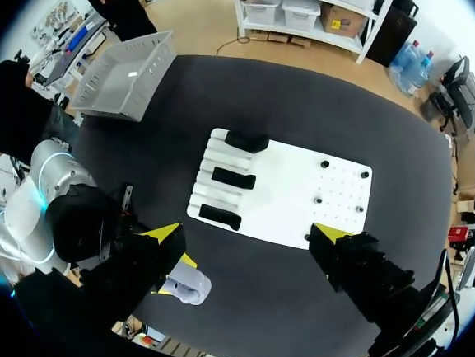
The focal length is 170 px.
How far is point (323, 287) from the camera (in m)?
0.23
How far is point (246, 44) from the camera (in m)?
1.34
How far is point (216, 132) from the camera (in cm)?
29.3
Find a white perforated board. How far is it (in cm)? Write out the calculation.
Location: (278, 211)
Edges: (269, 241), (294, 146)
Span in pixels = √((294 - 269)² + (241 - 146)²) = 98 px
True span ≈ 15.7 cm
Depth = focal length × true span / span in pixels = 170 × 15.7 / 98 = 27.2 cm
